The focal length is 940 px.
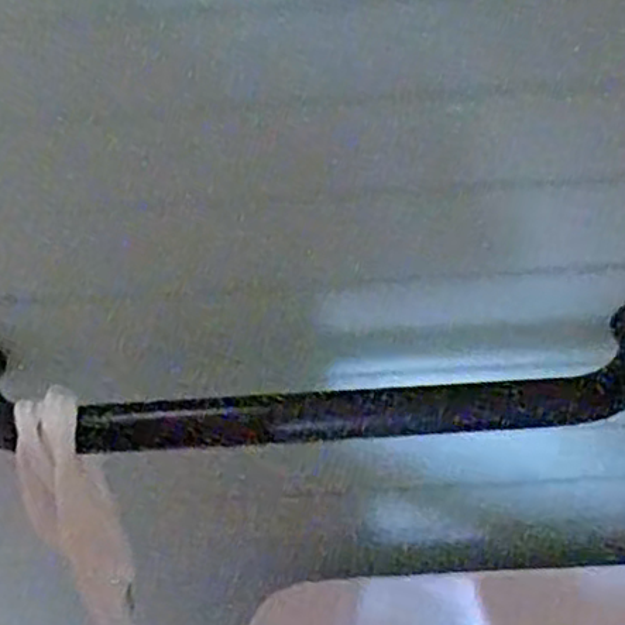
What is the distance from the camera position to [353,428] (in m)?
0.445

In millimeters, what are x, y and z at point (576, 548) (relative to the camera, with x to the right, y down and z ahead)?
(169, 151, 590)

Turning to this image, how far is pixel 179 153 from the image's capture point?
1.383 ft

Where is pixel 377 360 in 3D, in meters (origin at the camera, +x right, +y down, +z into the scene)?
(0.034, 0.025, 0.495)

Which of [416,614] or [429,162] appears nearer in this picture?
[429,162]

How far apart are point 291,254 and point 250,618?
0.805 feet

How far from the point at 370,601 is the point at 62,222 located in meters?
0.293

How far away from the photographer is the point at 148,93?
1.319 ft

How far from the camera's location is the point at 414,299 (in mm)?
470

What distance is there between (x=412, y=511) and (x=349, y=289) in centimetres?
17.2

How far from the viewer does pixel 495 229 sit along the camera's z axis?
0.436 m

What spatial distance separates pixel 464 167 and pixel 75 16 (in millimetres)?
172

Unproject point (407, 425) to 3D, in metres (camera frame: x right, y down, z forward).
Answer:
(0.045, 0.053, 0.442)

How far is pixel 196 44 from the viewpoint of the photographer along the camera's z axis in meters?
0.384

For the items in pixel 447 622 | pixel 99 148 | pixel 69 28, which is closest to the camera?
pixel 69 28

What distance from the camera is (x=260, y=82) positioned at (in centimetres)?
39.6

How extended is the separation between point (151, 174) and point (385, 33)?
0.411ft

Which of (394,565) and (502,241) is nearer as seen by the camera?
(502,241)

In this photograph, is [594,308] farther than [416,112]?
Yes

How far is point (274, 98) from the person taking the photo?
0.401m

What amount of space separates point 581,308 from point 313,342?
137mm

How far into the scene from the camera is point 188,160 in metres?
0.424

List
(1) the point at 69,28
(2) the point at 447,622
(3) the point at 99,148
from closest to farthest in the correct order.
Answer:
(1) the point at 69,28 → (3) the point at 99,148 → (2) the point at 447,622
